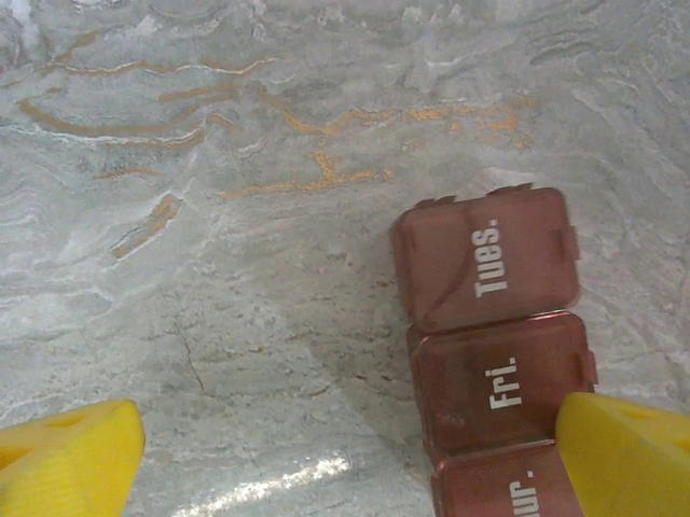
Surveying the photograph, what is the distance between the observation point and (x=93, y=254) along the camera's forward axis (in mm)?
118

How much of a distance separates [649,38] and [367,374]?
120 mm

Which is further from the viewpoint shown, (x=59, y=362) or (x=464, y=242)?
(x=59, y=362)

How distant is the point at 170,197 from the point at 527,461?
0.375 ft

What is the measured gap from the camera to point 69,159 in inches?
4.62

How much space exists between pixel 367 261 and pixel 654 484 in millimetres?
75

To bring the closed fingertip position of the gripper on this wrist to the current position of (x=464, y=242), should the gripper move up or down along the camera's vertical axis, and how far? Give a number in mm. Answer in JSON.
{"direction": "up", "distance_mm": 39}

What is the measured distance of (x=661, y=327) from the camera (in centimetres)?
11.5

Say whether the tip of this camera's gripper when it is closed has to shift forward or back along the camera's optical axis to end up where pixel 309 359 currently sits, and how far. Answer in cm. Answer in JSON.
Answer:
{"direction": "forward", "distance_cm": 2.3}

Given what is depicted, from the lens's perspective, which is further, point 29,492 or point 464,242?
point 464,242

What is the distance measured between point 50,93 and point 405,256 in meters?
0.109

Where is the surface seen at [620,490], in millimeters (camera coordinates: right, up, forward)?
(49, -42, 75)

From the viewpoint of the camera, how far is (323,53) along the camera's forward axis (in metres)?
0.116

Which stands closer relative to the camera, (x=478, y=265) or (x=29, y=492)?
(x=29, y=492)

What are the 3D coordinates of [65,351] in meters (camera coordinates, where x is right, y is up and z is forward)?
(-0.080, -0.026, 0.118)

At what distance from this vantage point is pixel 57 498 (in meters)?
0.068

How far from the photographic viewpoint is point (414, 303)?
0.100 metres

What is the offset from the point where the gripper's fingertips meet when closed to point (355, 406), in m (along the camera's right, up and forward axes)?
(0.001, -0.006, 0.023)

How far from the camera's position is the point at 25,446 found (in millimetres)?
71

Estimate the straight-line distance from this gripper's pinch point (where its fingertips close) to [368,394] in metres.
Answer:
0.024

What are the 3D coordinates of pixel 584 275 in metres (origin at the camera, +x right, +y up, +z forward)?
(0.066, -0.004, 0.115)

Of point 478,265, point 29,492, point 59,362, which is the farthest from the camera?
point 59,362

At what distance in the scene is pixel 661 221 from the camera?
0.115 metres

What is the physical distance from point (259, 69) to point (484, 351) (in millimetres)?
95

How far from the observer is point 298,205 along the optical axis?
11.6 centimetres

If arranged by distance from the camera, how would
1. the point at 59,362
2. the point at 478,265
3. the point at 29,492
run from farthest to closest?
1. the point at 59,362
2. the point at 478,265
3. the point at 29,492

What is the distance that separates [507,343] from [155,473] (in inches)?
4.03
